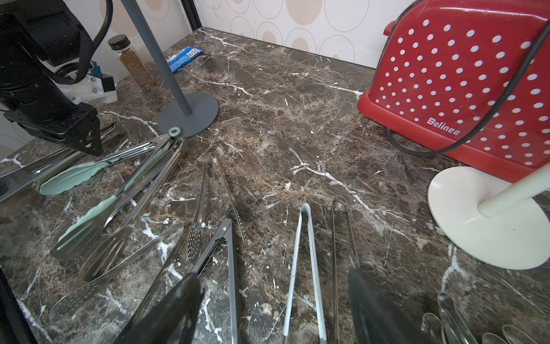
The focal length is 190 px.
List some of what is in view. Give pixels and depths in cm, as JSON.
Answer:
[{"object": "blue packet", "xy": [184, 57], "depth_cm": 55.9}, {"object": "spice jar", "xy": [134, 62], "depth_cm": 46.9}]

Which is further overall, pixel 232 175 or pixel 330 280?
pixel 232 175

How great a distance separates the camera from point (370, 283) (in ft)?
0.266

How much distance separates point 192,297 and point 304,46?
63.5cm

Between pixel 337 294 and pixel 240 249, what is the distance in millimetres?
137

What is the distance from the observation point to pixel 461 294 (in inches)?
8.91

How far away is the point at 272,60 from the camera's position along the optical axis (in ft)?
1.736

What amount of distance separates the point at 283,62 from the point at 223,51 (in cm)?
19.8

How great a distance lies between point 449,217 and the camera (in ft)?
0.881

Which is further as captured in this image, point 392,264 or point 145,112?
point 145,112

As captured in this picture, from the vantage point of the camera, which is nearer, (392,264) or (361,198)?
(392,264)

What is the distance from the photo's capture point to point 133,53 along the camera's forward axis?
45.9 centimetres

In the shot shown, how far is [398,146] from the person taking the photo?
335mm

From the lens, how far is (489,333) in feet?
0.646

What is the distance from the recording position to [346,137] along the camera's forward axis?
0.364 metres

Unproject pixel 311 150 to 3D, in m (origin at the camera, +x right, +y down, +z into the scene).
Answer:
(0.069, -0.035, 0.357)

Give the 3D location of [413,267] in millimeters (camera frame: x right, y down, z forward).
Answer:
(178, 115, 245)

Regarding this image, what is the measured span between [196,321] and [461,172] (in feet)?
1.296
